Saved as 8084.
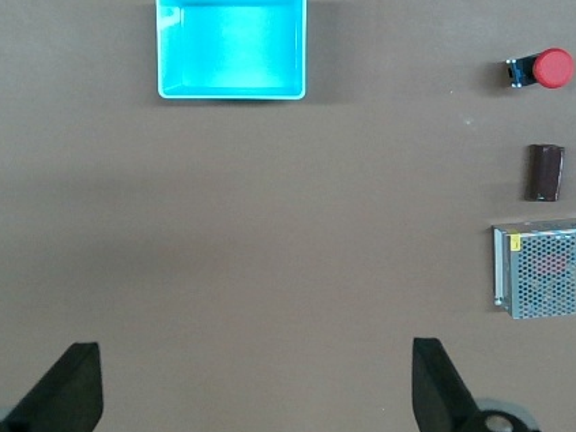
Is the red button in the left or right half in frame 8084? right
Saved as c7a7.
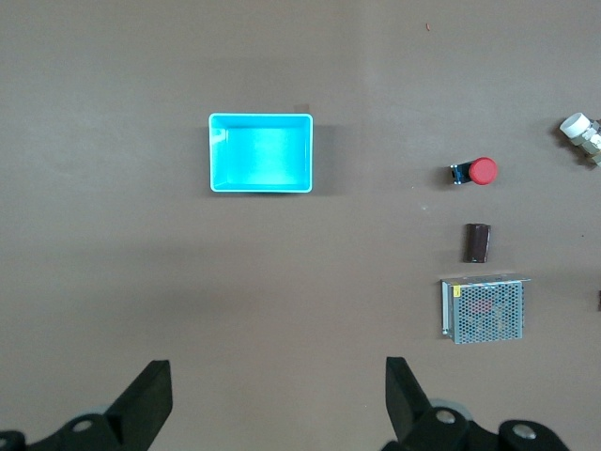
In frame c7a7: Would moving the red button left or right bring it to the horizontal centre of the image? left
